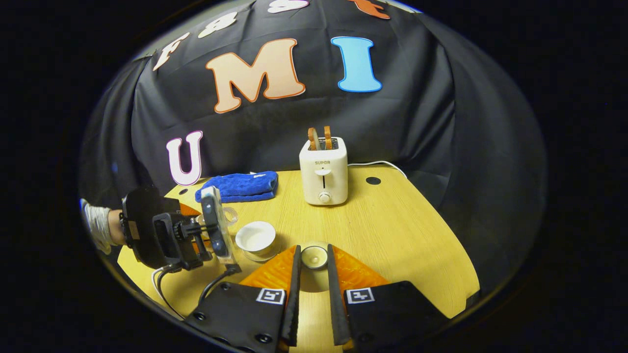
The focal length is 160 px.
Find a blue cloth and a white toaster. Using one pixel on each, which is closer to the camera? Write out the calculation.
Blue cloth: at (243, 188), depth ≈ 52.3 cm
White toaster: at (324, 162), depth ≈ 37.3 cm
Depths: 37.3 < 52.3
Answer: white toaster
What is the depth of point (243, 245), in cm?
26.6
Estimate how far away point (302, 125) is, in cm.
58.4
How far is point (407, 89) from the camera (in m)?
0.42
